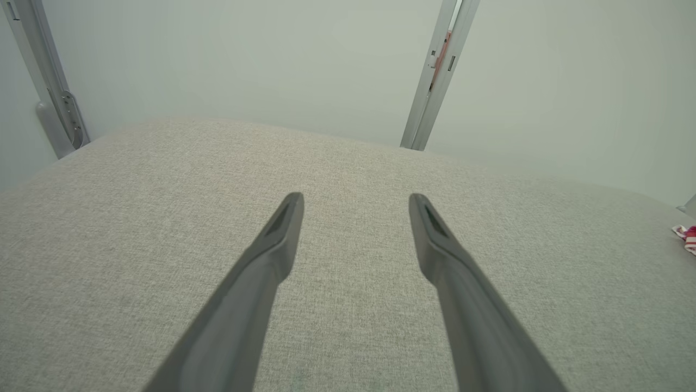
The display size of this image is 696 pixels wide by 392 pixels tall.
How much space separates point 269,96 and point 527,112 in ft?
2.30

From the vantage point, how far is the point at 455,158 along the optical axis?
46.6cm

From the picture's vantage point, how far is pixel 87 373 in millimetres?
140

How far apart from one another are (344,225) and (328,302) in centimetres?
8.2

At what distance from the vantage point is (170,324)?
16.8 cm

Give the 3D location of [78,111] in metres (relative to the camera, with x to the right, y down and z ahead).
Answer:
(-0.806, -0.228, 0.751)

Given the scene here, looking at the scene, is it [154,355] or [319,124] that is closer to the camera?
[154,355]

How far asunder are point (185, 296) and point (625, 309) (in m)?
0.38

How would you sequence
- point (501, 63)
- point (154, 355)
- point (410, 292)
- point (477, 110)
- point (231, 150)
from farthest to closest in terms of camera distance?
point (477, 110), point (501, 63), point (231, 150), point (410, 292), point (154, 355)

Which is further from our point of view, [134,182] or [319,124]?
[319,124]

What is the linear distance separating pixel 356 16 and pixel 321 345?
0.66 m

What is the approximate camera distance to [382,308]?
0.20m

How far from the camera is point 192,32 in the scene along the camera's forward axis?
0.64m

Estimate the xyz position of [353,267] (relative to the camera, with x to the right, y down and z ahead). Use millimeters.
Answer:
(4, 68, 226)

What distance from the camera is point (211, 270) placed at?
20.3 centimetres

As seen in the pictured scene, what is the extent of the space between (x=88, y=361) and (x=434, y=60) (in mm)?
750

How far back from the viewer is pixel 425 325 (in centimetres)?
19.7

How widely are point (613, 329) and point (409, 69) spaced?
0.62m

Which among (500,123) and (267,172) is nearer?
(267,172)

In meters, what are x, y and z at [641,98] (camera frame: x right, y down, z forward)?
(0.790, -0.240, 0.668)

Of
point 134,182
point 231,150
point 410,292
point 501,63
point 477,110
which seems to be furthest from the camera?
point 477,110

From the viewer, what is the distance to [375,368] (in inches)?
6.69

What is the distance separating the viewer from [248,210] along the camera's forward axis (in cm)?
25.9
